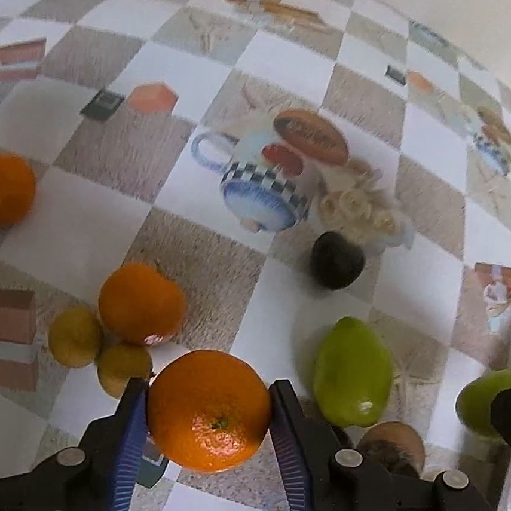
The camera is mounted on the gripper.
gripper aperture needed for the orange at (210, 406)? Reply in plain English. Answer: The physical width of the orange at (210, 406) comes out to 0.037 m.
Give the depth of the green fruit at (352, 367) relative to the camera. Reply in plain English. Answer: The estimated depth of the green fruit at (352, 367) from the camera is 0.149 m.
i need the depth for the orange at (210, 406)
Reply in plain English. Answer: From the viewpoint of this photo, the orange at (210, 406) is 0.098 m away.
